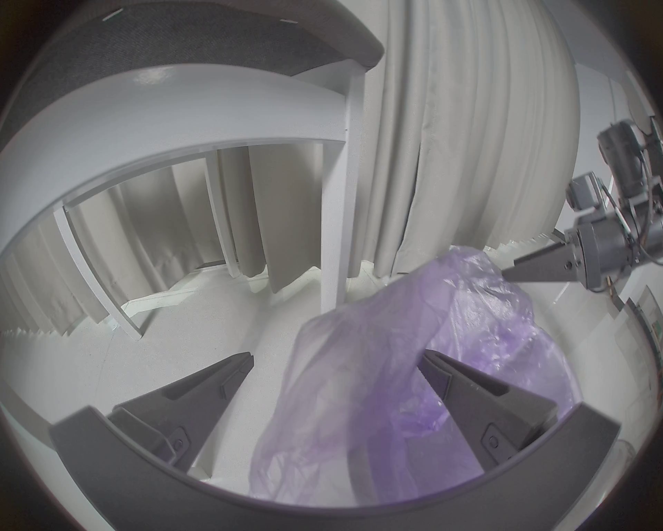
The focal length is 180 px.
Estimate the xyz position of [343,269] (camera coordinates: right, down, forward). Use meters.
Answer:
(0.015, 0.003, 0.214)

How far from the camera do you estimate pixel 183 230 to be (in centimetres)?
41.1

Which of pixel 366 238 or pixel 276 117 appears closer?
pixel 276 117

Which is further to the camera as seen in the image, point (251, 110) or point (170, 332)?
point (170, 332)

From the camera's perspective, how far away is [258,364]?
0.32 meters

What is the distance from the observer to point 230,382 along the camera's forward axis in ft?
0.22

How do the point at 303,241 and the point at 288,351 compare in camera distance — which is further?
the point at 303,241

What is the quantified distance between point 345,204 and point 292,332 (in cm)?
31.9

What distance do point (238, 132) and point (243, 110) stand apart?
0.037 ft

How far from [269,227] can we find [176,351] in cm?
35.4

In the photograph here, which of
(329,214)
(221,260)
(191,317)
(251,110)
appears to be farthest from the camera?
(221,260)

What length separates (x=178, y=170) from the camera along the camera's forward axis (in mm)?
331

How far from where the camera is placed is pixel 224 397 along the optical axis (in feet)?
0.21

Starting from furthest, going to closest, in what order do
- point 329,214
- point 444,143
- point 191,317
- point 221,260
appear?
point 221,260 → point 191,317 → point 444,143 → point 329,214

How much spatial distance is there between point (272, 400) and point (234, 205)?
41.5cm

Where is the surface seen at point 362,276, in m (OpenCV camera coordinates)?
(0.099, 0.030, 0.553)

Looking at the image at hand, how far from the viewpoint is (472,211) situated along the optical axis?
1.827ft

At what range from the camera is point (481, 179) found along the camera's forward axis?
0.48 metres

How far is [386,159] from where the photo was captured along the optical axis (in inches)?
13.57

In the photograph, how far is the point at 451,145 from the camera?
302mm

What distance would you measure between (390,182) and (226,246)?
1.472ft

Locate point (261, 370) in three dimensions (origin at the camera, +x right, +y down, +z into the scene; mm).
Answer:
(-134, 202, 307)

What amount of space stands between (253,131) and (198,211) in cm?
47.8
